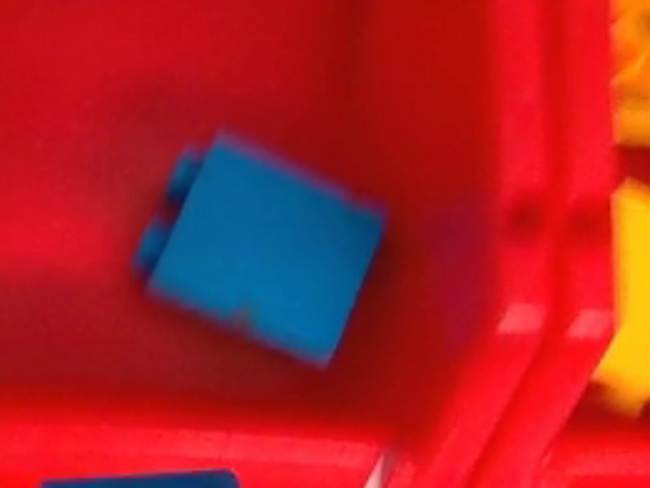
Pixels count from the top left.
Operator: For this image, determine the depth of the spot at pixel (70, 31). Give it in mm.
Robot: About 218 mm.
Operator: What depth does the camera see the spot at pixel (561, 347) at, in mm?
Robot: About 158 mm.
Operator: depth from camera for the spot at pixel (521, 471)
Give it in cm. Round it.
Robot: About 18 cm.
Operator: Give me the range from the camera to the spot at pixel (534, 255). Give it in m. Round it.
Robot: About 0.16 m.
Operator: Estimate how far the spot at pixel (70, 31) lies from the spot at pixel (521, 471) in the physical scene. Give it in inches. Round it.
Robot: About 5 in.
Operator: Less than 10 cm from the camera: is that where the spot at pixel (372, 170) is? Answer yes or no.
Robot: No.
